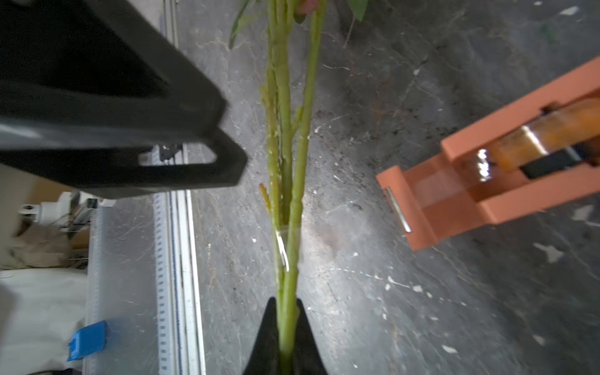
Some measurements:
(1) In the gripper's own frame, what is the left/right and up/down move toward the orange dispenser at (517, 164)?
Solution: right 0.101 m, then up 0.055 m
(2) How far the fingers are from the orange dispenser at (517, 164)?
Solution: 0.118 m
